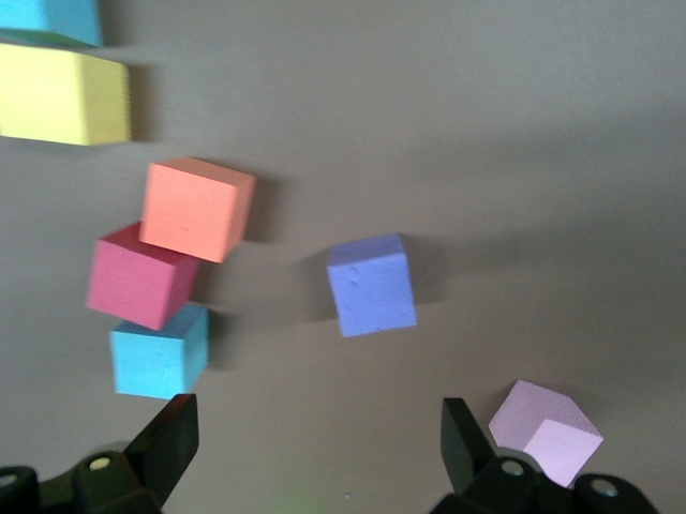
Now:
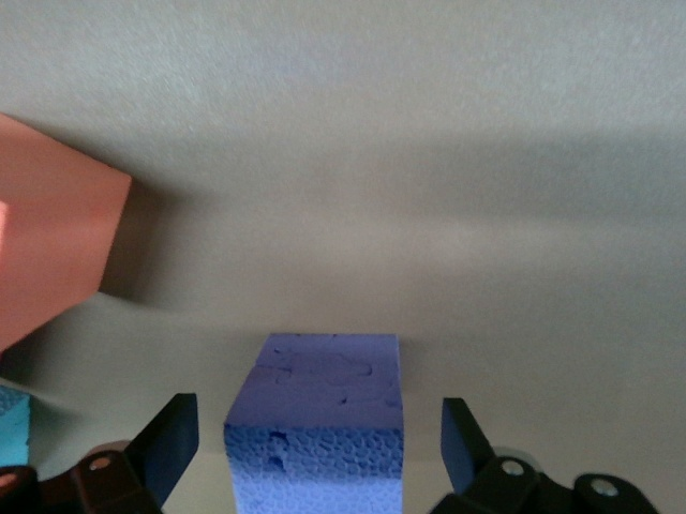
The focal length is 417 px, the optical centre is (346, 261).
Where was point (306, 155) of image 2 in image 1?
[339, 150]
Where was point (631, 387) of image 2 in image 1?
[523, 238]
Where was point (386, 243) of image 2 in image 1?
[384, 186]
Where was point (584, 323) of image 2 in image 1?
[490, 209]
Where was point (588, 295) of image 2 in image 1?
[488, 193]
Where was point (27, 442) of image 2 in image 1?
[207, 338]
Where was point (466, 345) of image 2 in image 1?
[434, 232]
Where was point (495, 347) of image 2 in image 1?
[449, 230]
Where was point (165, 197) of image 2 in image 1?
[273, 183]
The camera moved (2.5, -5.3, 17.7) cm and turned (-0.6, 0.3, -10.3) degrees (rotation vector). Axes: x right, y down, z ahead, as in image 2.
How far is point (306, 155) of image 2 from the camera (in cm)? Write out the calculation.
Same point in image 1: (339, 150)
Lens distortion: small
Without the rotation = (339, 150) rotated by (0.6, -0.3, 10.3) degrees = (357, 146)
Disparity in x = 357 - 306 = 51 px
Pixels from centre = 357 - 346 = 11 px
Depth = (focal length · move right - pixels from centre · move ahead) / disparity = (417 · 2.5 - 11 · 17.7) / 51 = (1042.5 - 194.7) / 51 = 847.8 / 51 = 16.6 cm
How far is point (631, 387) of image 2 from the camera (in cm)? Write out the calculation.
Same point in image 1: (523, 238)
Lens distortion: small
Without the rotation = (523, 238) rotated by (0.6, -0.3, 10.3) degrees = (522, 265)
Disparity in y = 265 - 387 = -122 px
Pixels from centre = 265 - 261 = 4 px
Depth = (focal length · move down - pixels from centre · move ahead) / disparity = (417 · (-5.3) - 4 · 17.7) / (-122) = (-2210.1 - 70.8) / (-122) = -2280.9 / (-122) = 18.7 cm
